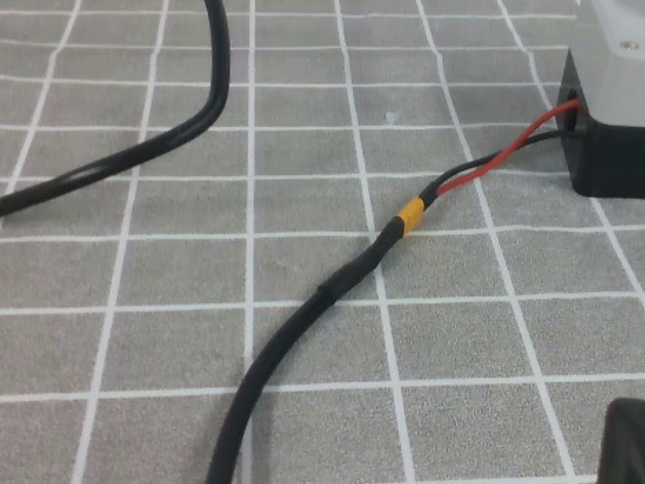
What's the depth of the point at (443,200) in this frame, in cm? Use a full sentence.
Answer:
The camera is separated from the point at (443,200) by 35.0cm.
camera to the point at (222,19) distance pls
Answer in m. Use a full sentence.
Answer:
From the lens, the point at (222,19) is about 0.341m away.
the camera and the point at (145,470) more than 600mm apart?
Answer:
Nope.
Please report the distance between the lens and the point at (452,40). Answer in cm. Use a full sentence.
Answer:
The distance from the camera to the point at (452,40) is 46.0cm.
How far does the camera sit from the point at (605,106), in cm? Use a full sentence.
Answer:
The camera is separated from the point at (605,106) by 32.4cm.
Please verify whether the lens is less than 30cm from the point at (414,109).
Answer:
Nope.
